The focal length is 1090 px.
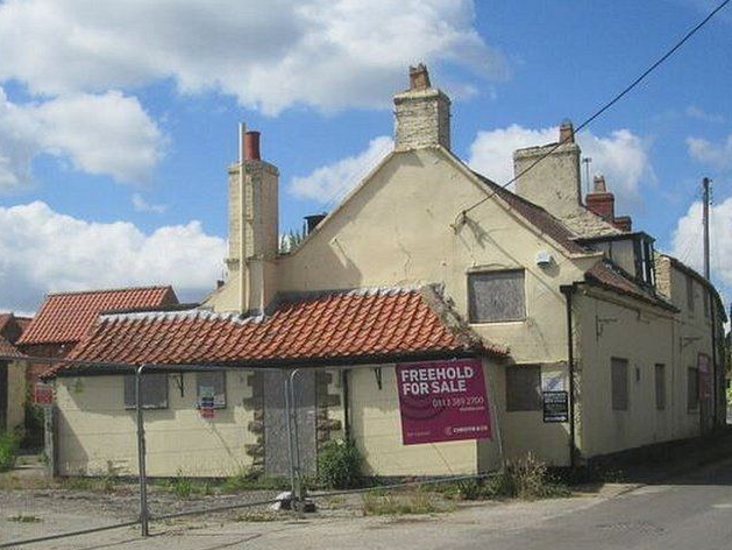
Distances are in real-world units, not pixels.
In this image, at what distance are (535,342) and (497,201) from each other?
2.88 m

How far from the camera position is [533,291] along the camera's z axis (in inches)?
825

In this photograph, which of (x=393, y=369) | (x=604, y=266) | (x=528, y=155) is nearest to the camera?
(x=393, y=369)

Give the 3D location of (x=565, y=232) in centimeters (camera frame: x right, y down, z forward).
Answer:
(476, -102, 2607)

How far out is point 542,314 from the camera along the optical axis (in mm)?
20859

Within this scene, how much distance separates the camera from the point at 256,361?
67.4 ft

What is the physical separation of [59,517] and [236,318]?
780 centimetres

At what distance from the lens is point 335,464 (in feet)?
64.3

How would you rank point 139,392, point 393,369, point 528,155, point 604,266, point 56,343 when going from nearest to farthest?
1. point 139,392
2. point 393,369
3. point 604,266
4. point 528,155
5. point 56,343

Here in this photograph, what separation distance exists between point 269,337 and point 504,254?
4.89 m

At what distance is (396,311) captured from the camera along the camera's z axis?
21.3 meters

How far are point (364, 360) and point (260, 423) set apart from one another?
243 centimetres

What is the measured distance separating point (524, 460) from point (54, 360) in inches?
358

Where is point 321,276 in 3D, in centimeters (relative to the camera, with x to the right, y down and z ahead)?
(-93, 4, 2296)

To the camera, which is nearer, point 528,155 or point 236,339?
point 236,339

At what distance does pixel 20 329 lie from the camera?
171 ft

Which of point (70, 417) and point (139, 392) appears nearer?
point (139, 392)

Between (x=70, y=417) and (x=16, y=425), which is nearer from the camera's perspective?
(x=70, y=417)

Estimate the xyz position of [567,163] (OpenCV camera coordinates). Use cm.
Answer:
(563, -311, 3054)

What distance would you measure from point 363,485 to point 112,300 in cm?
2580

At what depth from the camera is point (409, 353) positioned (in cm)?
1965

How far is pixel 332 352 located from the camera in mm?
20300

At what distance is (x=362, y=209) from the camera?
892 inches
